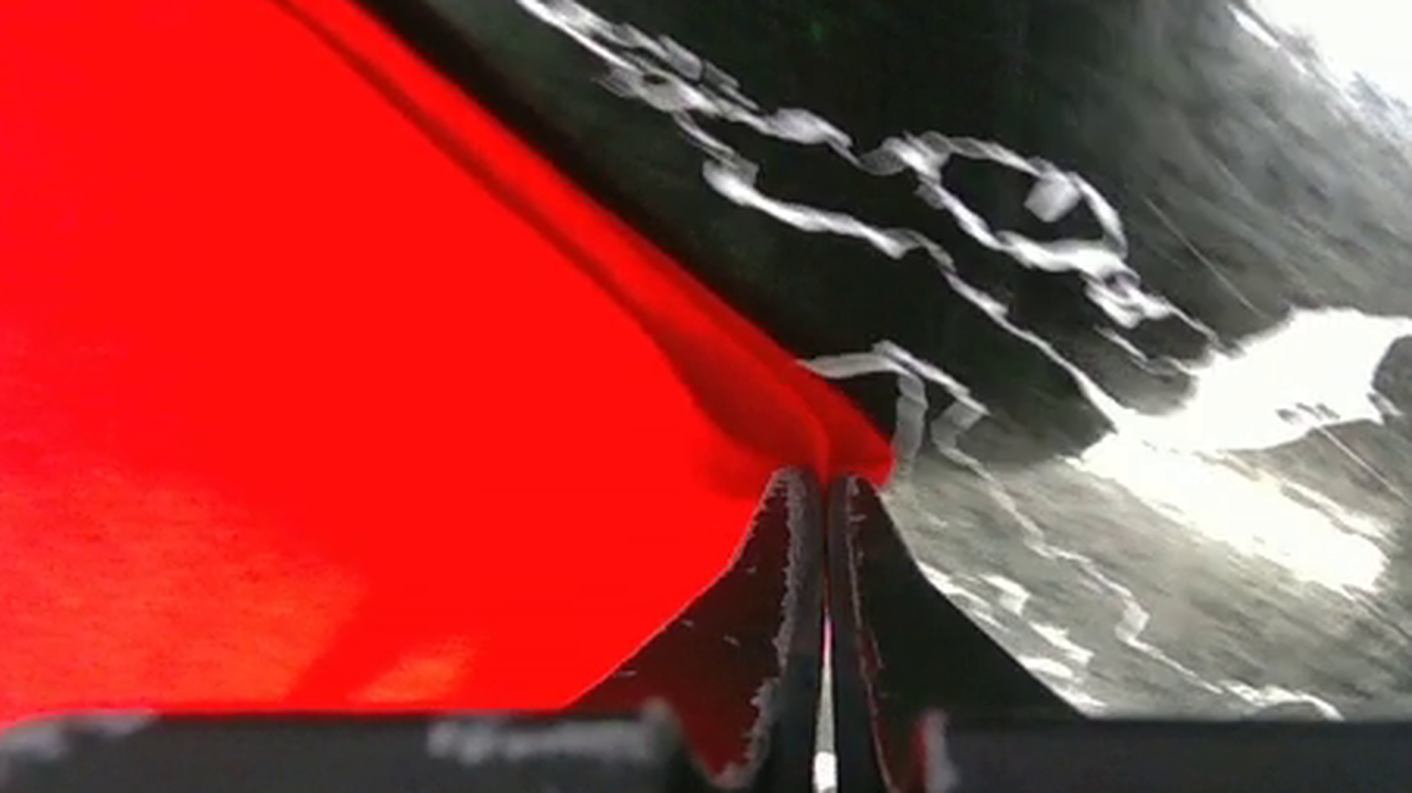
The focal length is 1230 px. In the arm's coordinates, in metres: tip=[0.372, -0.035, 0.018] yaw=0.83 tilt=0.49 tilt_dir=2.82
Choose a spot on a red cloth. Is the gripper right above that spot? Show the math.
Red cloth: at (254, 388)
Where the gripper would land: (838, 479)
Error right in the image ≈ -0.080 m
Error up in the image ≈ 0.007 m
Image right, in the arm's axes = (cos(yaw), sin(yaw)) = (cos(0.83), sin(0.83)) = (0.675, 0.738)
Image up, in the arm's axes = (-sin(yaw), cos(yaw)) = (-0.738, 0.675)
Move = error right × image right + error up × image up = -0.080 × (0.675, 0.738) + 0.007 × (-0.738, 0.675) = (-0.059, -0.054) m
Goal = tip + move = (0.372, -0.035) + (-0.059, -0.054) = (0.313, -0.089) m
Length of the move = √((-0.059)² + (-0.054)²) = 0.080 m
Lined up (within 0.02 m)? 0.080 ≥ 0.02, so no
